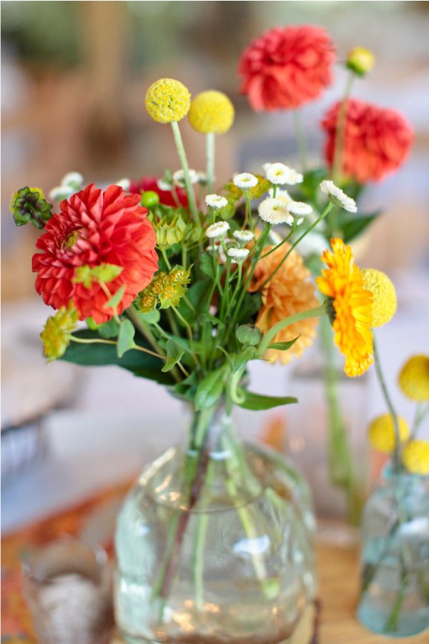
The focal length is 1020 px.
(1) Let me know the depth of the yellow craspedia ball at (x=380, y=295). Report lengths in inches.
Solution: 22.5 inches
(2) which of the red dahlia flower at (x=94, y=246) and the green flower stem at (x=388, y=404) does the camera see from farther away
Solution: the green flower stem
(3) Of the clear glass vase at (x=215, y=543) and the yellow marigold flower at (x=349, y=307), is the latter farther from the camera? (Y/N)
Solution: N
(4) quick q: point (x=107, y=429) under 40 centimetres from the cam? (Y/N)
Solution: N
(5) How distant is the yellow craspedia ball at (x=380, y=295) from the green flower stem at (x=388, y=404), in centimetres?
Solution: 11.4 centimetres
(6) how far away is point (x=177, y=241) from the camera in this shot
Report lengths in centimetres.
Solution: 57.0 centimetres
